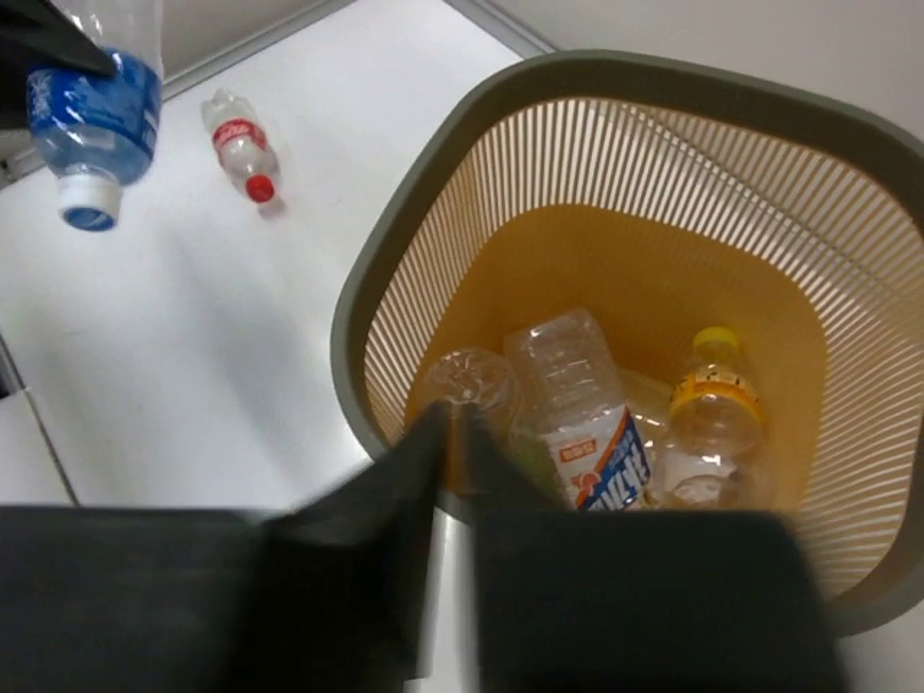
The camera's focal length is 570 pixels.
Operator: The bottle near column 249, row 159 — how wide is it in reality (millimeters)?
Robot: roughly 59 millimeters
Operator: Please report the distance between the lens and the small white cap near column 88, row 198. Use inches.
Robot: roughly 13.0 inches
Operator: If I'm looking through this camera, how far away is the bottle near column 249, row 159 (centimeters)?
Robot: roughly 63.3 centimeters
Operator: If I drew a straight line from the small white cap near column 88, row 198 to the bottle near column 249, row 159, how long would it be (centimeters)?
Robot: roughly 32.6 centimeters
